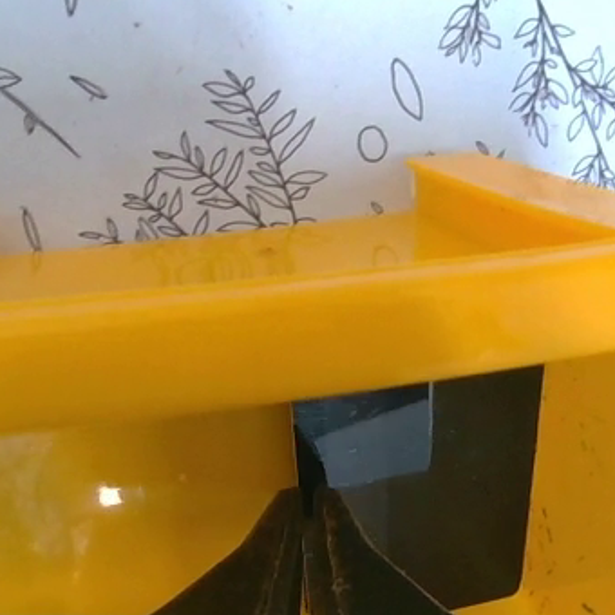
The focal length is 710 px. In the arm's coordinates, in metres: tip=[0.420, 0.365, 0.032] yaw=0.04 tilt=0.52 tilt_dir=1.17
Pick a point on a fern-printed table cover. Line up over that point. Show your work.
Fern-printed table cover: at (105, 105)
Spot straight below the gripper: (299, 489)
Offset right in the picture ≈ -0.033 m
Offset up in the picture ≈ 0.077 m
Picture right, in the arm's axes = (cos(yaw), sin(yaw)) = (cos(0.04), sin(0.04)) = (0.999, 0.040)
Picture up, in the arm's axes = (-sin(yaw), cos(yaw)) = (-0.040, 0.999)
Move = offset right * picture right + offset up * picture up = -0.033 * (0.999, 0.040) + 0.077 * (-0.040, 0.999) = (-0.036, 0.076) m
Target = tip + move = (0.420, 0.365) + (-0.036, 0.076) = (0.384, 0.441) m
Length of the move = sqrt((-0.036)^2 + 0.076^2) = 0.084 m
Lined up to begin with (within 0.02 m)? 0.084 >= 0.02, so no
